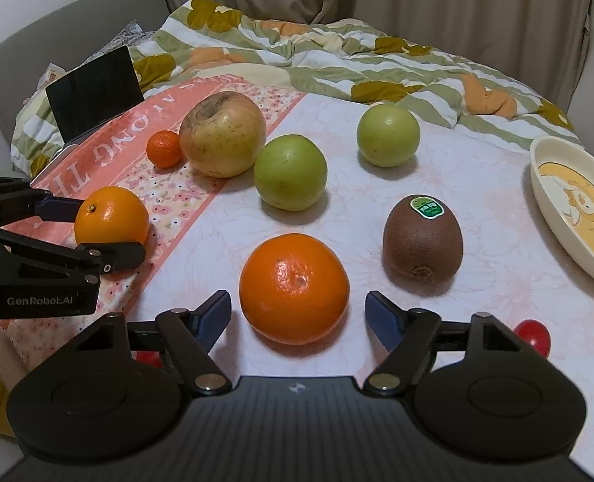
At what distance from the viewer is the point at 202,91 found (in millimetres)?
337

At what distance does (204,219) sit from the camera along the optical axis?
217mm

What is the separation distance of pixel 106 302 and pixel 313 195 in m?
0.16

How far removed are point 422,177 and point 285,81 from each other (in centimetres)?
58.3

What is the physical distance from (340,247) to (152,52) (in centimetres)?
109.0

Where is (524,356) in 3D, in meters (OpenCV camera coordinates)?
(0.058, 0.031, 0.056)

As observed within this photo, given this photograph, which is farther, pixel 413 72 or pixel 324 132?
pixel 413 72

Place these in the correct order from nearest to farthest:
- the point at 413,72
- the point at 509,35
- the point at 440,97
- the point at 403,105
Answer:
the point at 403,105 < the point at 440,97 < the point at 413,72 < the point at 509,35

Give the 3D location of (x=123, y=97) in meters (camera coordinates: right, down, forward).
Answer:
(-0.518, -0.419, 0.698)

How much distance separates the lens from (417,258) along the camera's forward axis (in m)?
0.16

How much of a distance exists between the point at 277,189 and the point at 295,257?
64 mm

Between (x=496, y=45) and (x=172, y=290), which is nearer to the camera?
(x=172, y=290)

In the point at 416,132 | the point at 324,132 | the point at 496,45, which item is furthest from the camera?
the point at 496,45

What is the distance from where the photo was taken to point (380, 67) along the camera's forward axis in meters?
0.77

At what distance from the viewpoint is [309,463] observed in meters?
0.04

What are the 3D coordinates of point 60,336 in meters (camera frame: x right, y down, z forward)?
(-0.169, 0.072, 0.155)

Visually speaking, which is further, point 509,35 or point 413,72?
point 509,35

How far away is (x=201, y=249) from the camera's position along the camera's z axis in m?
0.20

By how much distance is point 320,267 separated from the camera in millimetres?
144

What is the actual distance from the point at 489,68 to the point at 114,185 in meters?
1.34

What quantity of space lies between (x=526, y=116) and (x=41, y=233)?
3.595 ft

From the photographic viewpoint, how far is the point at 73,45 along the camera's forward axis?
0.76 meters

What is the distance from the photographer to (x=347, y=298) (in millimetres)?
150
